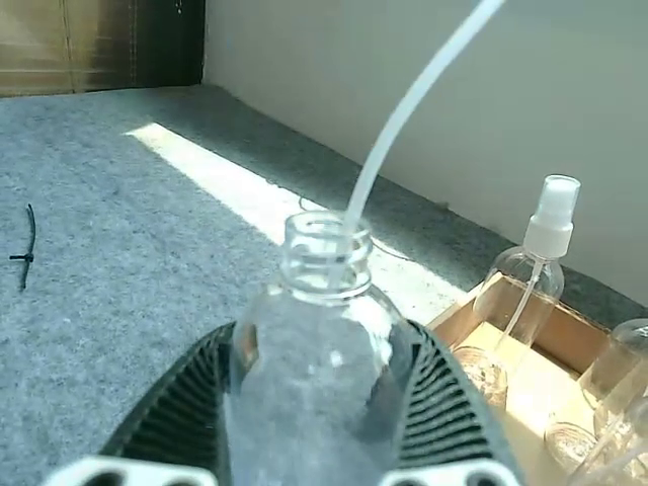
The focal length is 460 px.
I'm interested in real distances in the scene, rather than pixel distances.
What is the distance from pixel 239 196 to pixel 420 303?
21.0 cm

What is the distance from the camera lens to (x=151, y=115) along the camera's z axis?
586mm

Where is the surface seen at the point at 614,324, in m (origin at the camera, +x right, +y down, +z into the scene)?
(0.236, 0.069, 0.388)

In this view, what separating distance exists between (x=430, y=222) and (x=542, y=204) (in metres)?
0.24

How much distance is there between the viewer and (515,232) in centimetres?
47.7

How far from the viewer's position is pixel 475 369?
0.31 metres

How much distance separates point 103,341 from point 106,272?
6.8 cm

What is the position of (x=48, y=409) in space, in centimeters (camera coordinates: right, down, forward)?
(-14.7, 8.5, 23.4)

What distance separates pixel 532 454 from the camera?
10.40 inches

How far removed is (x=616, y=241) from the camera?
1.370ft

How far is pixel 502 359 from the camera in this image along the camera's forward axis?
12.04 inches

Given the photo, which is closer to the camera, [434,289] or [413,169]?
[434,289]

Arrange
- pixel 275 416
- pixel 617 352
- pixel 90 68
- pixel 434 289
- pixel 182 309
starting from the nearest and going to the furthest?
pixel 275 416, pixel 617 352, pixel 182 309, pixel 434 289, pixel 90 68

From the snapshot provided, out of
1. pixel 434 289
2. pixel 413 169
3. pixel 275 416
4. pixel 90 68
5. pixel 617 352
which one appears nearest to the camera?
pixel 275 416

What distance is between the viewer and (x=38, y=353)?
26.0cm

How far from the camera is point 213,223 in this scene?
0.41m

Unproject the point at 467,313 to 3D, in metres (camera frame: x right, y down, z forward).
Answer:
(0.092, 0.049, 0.318)

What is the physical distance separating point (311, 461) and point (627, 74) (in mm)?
407

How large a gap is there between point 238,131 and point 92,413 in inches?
17.02

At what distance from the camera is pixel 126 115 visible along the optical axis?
0.57 metres

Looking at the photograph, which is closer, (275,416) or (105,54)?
(275,416)

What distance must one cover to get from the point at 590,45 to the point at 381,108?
0.731 ft
